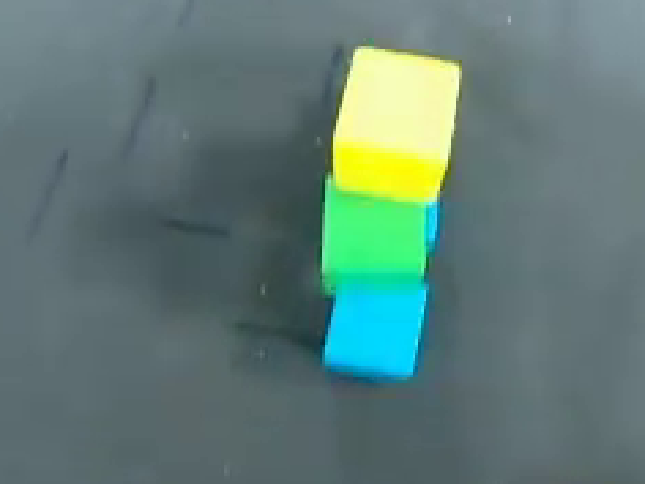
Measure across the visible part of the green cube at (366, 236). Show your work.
Actual size: about 3.1 cm
Edges: (323, 236), (427, 236)
Size in the image = 427 - 323 = 104 px
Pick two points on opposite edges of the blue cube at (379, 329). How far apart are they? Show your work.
Actual size: about 3.0 cm
Edges: (331, 321), (420, 336)
Size in the image = sqrt((420 - 331)^2 + (336 - 321)^2) = 90 px
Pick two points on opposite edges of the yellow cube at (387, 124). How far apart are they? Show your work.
Actual size: about 3.0 cm
Edges: (339, 116), (453, 135)
Size in the image = sqrt((453 - 339)^2 + (135 - 116)^2) = 116 px
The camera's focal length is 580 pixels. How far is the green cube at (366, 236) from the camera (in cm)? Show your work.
Depth = focal length * actual size / size in the image = 580 * 3.1 / 104 = 17.3 cm
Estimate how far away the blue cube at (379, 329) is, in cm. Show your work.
Depth = focal length * actual size / size in the image = 580 * 3.0 / 90 = 19.3 cm
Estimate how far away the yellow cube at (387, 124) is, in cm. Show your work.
Depth = focal length * actual size / size in the image = 580 * 3.0 / 116 = 15.0 cm
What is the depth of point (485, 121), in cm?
24.4
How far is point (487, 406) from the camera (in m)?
0.216
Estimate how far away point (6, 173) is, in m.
0.237
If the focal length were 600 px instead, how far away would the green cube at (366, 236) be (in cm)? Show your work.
Depth = focal length * actual size / size in the image = 600 * 3.1 / 104 = 17.9 cm
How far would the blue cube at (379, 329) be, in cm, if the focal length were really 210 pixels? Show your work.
Depth = focal length * actual size / size in the image = 210 * 3.0 / 90 = 7.0 cm
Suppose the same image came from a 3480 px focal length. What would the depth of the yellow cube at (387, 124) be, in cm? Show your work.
Depth = focal length * actual size / size in the image = 3480 * 3.0 / 116 = 90.0 cm
